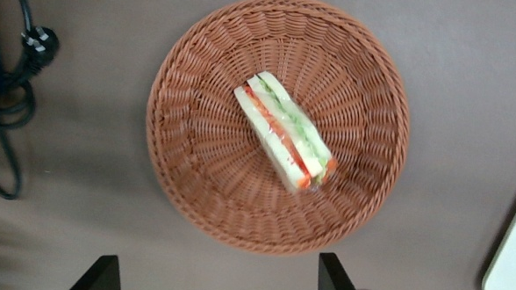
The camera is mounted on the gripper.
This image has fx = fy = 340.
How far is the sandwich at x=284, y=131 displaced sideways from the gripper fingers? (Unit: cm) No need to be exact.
right 3
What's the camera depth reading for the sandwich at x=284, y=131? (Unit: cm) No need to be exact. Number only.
33
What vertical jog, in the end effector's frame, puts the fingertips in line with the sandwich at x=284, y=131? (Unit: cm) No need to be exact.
up 4
